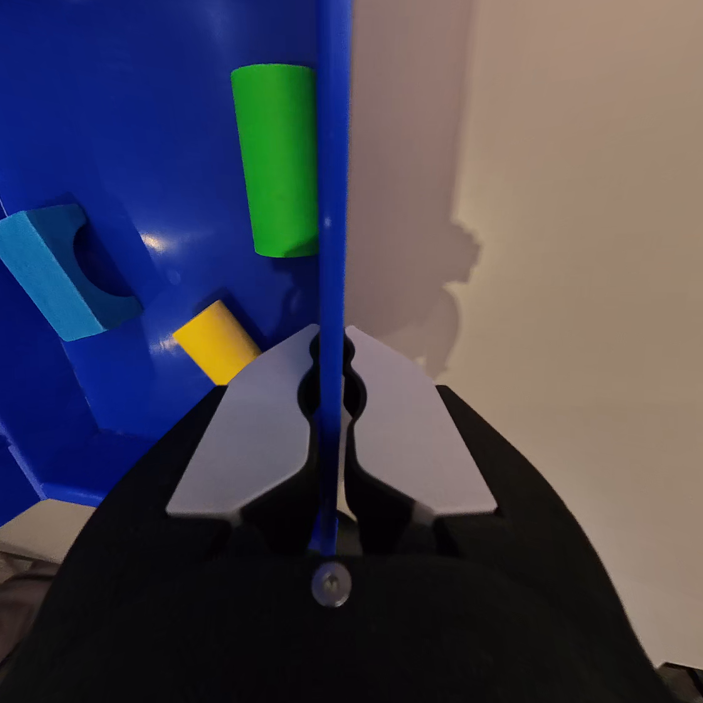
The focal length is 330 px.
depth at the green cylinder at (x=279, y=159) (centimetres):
12
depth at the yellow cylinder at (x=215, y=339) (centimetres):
16
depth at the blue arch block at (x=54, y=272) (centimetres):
15
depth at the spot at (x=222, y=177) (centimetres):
15
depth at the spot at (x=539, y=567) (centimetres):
6
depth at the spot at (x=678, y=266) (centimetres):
15
